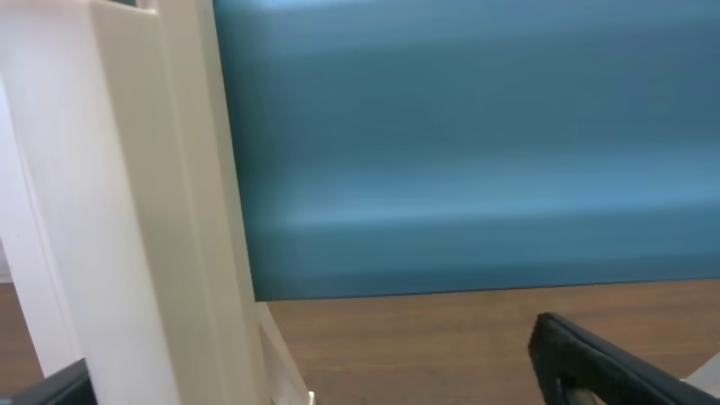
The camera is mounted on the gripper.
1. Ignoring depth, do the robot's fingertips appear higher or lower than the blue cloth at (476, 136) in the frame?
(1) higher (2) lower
(2)
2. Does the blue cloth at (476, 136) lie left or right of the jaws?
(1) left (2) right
(2)
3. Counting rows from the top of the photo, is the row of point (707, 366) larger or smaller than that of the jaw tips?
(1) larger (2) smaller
(1)
